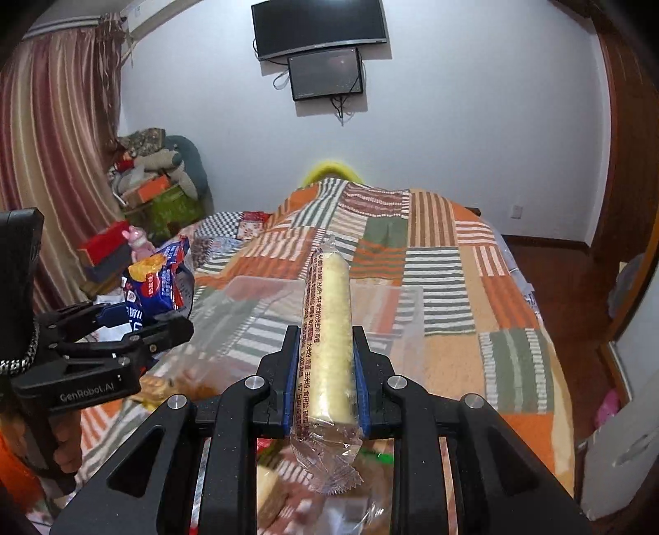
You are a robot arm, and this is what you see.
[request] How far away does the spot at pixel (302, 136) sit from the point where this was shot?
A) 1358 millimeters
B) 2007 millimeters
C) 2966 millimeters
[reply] A
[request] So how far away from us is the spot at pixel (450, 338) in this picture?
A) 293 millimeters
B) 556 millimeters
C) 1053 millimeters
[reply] A
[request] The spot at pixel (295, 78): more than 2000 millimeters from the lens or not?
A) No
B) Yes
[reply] A
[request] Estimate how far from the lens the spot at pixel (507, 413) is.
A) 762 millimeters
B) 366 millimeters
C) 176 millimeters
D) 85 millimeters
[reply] C
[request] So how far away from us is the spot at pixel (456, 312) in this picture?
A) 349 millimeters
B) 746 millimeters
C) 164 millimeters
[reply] A
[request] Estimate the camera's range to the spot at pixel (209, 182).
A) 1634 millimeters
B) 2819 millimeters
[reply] A
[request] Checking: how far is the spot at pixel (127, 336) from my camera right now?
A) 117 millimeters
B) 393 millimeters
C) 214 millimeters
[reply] A
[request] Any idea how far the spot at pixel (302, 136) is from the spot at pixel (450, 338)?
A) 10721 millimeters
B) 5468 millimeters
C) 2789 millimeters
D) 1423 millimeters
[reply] D
